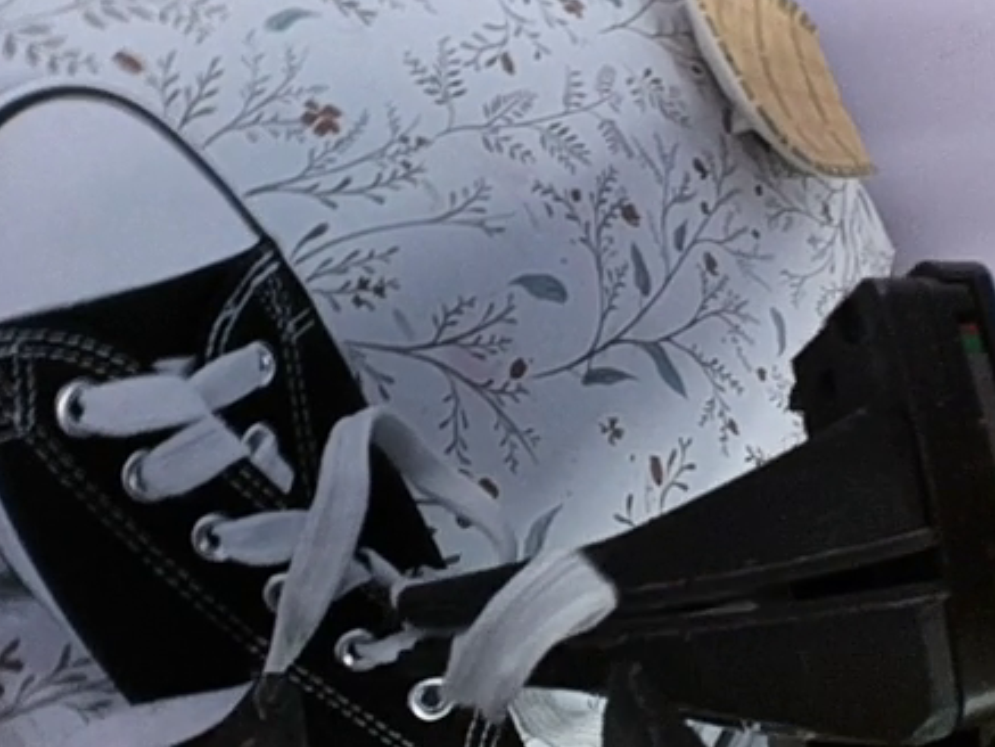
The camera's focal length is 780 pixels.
fingers to the shoe at (165, 440) forward along the approach axis ... 4.6 cm
lateral correction for the shoe at (165, 440) ... left 5.2 cm
vertical error from the gripper axis to the shoe at (165, 440), wrist view ... up 1.1 cm
